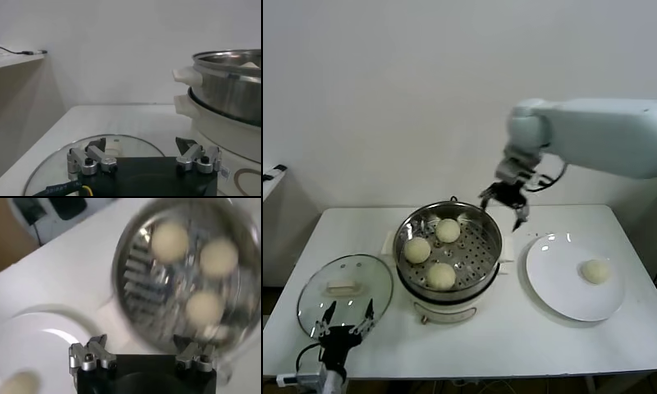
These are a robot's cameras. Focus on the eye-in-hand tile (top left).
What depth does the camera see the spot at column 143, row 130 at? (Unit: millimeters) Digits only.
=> 513
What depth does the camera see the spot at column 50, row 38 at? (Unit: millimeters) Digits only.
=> 657
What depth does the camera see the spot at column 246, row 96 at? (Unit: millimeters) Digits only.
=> 228
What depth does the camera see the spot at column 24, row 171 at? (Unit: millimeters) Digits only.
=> 372
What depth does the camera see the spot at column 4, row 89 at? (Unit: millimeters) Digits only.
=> 723
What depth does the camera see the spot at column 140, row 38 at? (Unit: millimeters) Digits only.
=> 631
